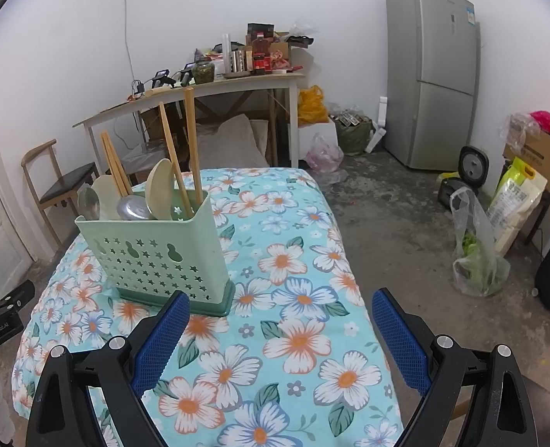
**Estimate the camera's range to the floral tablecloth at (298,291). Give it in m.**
0.281 meters.

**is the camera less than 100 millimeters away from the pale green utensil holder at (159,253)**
No.

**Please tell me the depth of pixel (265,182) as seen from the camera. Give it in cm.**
48.2 centimeters.

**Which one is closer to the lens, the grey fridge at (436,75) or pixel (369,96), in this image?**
The grey fridge at (436,75).

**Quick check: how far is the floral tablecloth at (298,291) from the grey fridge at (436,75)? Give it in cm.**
181.5 centimeters.

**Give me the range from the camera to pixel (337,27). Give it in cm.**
149.0 centimeters.

